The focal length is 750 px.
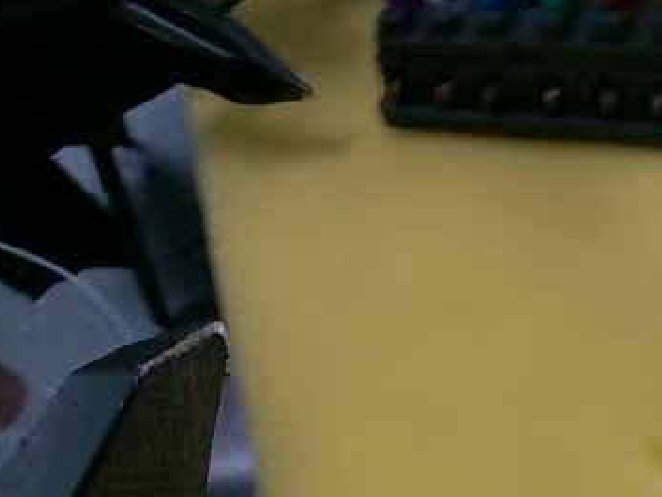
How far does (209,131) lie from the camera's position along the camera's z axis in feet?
0.937

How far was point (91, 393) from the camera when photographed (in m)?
0.074

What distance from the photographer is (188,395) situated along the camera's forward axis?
0.088 metres

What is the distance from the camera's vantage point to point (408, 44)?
8.78 inches

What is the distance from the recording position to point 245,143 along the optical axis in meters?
0.270

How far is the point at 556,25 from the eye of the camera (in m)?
0.201

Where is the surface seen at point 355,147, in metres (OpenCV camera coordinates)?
(0.008, -0.033, 0.246)

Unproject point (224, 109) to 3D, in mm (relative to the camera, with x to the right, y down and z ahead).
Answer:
(-39, -52, 287)

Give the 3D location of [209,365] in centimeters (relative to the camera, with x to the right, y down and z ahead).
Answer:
(-1.5, 1.5, 9.7)

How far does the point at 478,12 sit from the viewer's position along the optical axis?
21.4cm

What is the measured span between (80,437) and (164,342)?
0.93 inches

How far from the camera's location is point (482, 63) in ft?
0.708

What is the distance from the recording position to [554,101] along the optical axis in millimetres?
210
